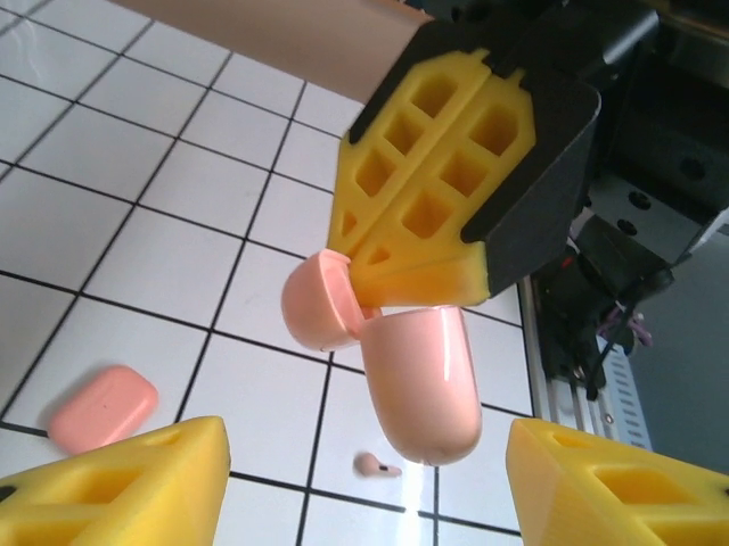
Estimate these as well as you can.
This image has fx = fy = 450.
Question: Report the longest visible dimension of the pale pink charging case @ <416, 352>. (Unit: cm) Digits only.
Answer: 3.0

